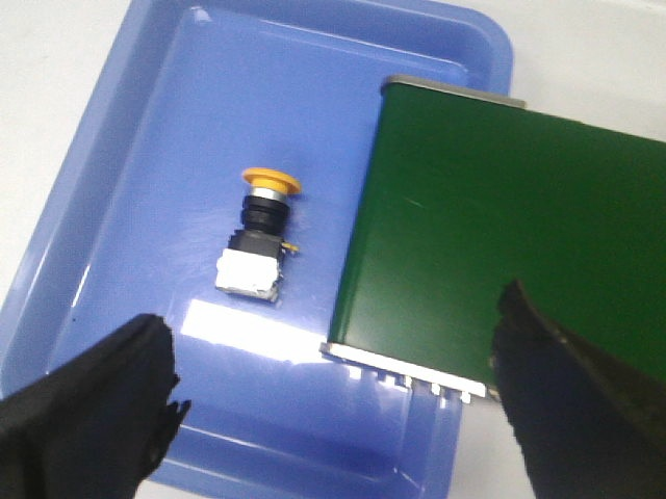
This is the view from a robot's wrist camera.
* **lens-to-surface at (284, 245) distance:** 31.0 cm.
* **depth of the surface at (536, 454):** 9.5 cm.
* **the surface at (170, 286)/the surface at (644, 19) farther from lens:** The surface at (644, 19).
* **which nearer the surface at (364, 286) or the surface at (581, 399):** The surface at (581, 399).
* **viewer distance to the surface at (219, 145):** 35.3 cm.
